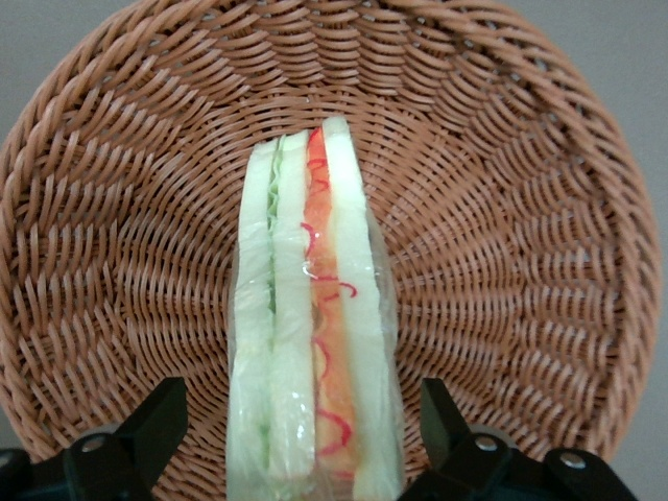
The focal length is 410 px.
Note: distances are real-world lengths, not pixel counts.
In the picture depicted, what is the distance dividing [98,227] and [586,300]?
0.237 m

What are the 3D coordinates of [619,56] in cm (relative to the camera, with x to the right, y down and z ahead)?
(14.6, -10.3, 20.8)

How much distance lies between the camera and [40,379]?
0.621 feet

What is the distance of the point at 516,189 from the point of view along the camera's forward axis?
0.652 feet

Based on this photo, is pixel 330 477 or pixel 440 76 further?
pixel 440 76

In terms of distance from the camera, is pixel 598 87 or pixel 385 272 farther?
pixel 598 87

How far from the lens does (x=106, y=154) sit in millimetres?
186

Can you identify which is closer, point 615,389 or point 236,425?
point 236,425

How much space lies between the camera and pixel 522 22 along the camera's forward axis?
150mm

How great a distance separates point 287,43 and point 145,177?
97 mm

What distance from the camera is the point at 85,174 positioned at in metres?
0.185

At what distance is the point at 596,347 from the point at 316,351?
5.47 inches

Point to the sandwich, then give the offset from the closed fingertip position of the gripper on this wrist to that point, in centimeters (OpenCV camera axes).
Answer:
(312, 335), offset (0.5, -2.9, -4.2)

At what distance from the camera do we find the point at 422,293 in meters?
0.215

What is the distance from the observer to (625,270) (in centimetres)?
16.5

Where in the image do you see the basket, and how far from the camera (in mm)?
(542, 208), 191 mm

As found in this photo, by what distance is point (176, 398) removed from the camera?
0.460 ft

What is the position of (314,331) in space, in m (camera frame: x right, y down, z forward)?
(-0.007, 0.023, 0.122)

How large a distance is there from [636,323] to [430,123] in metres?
0.126
